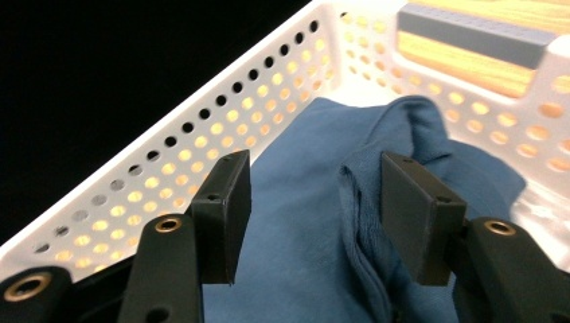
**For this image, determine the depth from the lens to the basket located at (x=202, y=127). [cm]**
21.0 cm.

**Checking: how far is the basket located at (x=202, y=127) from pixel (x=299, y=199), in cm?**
8.9 cm.

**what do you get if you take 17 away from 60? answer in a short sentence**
60 minus 17 is 43.

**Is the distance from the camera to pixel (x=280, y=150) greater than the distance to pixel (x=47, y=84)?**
No.

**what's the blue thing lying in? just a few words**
a white basket with holes

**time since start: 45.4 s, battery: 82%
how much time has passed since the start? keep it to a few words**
45.4 s

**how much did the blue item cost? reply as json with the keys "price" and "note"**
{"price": null, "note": "can't tell the price from a photo"}

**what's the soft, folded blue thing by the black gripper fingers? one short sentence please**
it looks like a piece of blue cloth.

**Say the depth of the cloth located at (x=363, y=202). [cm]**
11.3 cm.

